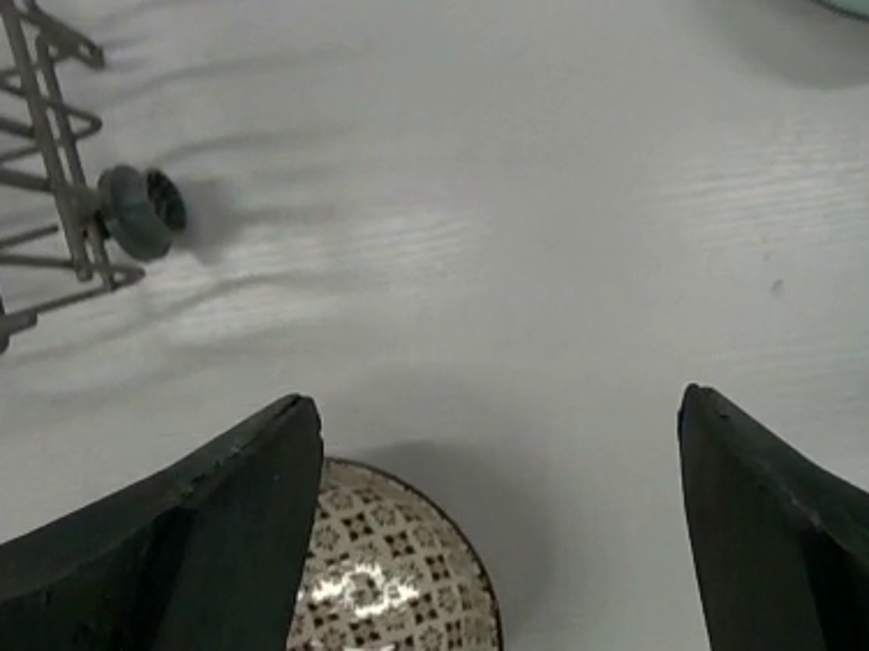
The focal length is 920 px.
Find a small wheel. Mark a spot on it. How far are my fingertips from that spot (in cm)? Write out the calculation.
Where the fingertips would meet: at (499, 411), depth ≈ 14.9 cm
Small wheel: at (144, 211), depth ≈ 31.5 cm
Ahead = object depth − fingertip depth = 31.5 − 14.9 = 16.6 cm
Right of the fingertips ≈ -12.9 cm
Down from the fingertips ≈ -4.8 cm
Straight-line distance = √(ahead² + right² + down²) = √(16.6² + (-12.9)² + (-4.8)²) = 21.6 cm
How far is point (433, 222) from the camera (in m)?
0.342
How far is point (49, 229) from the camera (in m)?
0.326
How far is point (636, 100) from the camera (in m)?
0.335
